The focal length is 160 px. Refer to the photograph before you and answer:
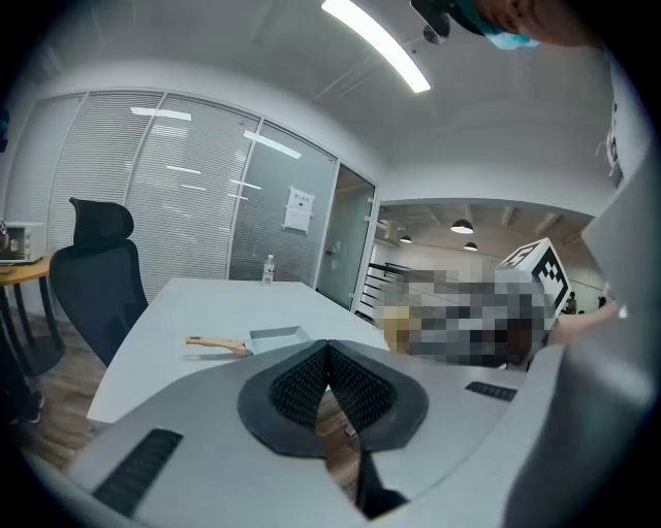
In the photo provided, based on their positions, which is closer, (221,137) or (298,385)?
(298,385)

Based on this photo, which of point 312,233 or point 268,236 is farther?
point 312,233

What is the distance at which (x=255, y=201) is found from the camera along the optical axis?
1.283 m

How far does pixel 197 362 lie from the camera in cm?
25.3

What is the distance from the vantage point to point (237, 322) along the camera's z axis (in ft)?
1.551

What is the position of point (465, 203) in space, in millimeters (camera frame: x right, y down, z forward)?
(1613, -709, 1384)

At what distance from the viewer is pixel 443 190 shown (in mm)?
1564

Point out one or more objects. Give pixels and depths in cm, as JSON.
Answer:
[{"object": "pan", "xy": [278, 335], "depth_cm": 45.1}]

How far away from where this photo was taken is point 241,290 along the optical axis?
0.767 metres

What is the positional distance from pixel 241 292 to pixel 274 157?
1.296 metres

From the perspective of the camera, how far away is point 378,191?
222.1 cm

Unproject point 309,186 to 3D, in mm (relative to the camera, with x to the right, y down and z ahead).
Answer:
(-186, -845, 1561)

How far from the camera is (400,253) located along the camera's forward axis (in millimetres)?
2906

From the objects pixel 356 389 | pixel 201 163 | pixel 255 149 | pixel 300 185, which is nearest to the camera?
pixel 356 389

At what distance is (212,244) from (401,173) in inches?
102.06

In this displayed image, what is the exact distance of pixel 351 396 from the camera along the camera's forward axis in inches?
2.96

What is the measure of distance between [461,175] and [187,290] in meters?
2.721

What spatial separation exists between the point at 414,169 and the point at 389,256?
1.693m
